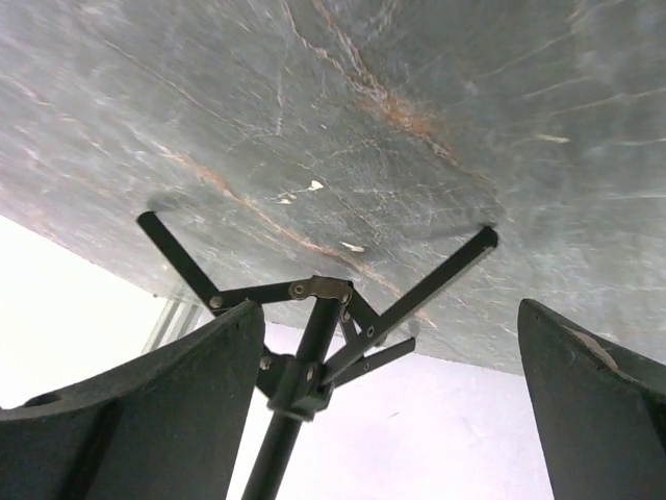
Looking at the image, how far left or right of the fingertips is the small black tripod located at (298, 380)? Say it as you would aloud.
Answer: Left four centimetres.
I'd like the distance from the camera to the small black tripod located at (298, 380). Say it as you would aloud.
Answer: Twenty centimetres.
